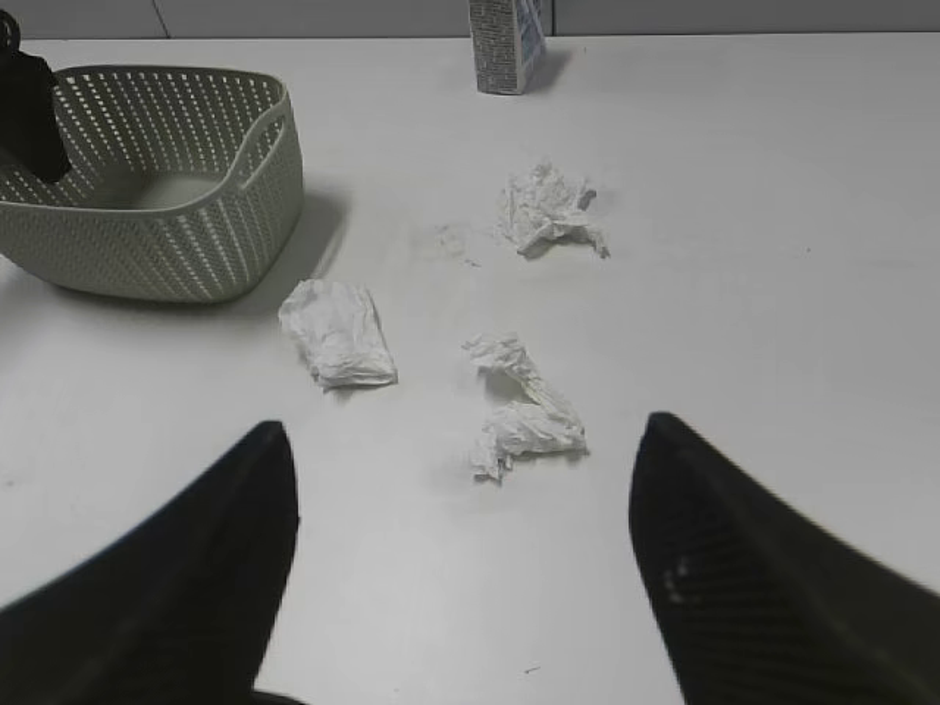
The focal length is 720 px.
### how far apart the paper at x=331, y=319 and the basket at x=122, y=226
122 mm

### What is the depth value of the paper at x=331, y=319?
422 mm

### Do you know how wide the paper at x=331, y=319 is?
49 mm

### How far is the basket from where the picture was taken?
398 mm

